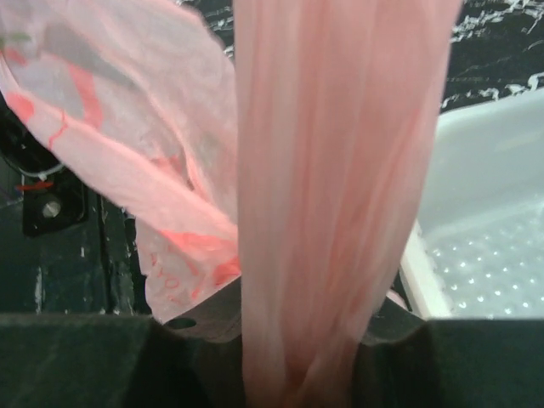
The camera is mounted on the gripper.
1. Would the spot at (541, 117) be farther from the viewpoint than the spot at (526, 36)?
Options: Yes | No
No
2. What's the z-distance of the spot at (534, 276) from the camera?
Options: 22 cm | 15 cm | 33 cm
33 cm
3. Estimate the real-world distance between the spot at (526, 36) and the spot at (420, 266).
Options: 171 cm | 47 cm | 25 cm | 90 cm
47 cm
4. Please compare the spot at (470, 131) and the spot at (420, 266) and say which is nearer to the camera.
Options: the spot at (420, 266) | the spot at (470, 131)
the spot at (420, 266)
5. between the spot at (502, 269) and the spot at (452, 101) which is further from camera
Options: the spot at (452, 101) | the spot at (502, 269)
the spot at (452, 101)
6. How much is the distance from the spot at (541, 117) to the spot at (502, 269)?
Options: 15 cm | 7 cm
15 cm
7. Please estimate how far the spot at (534, 276) lies from the spot at (470, 131).
Options: 10 cm | 17 cm
17 cm
